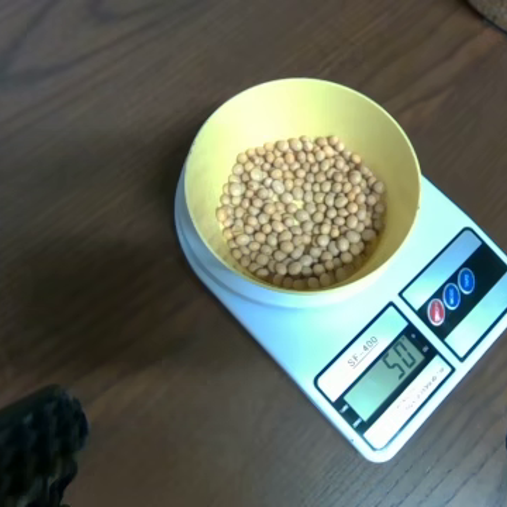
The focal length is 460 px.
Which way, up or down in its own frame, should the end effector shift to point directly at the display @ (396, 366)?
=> down
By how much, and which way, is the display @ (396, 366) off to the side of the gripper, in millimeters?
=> right by 56 mm
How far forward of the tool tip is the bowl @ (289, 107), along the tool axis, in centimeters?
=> 20.8 cm
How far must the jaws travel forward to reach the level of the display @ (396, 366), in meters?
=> 0.142 m
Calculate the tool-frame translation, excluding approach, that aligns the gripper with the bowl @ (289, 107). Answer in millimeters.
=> left by 7 mm, up by 32 mm
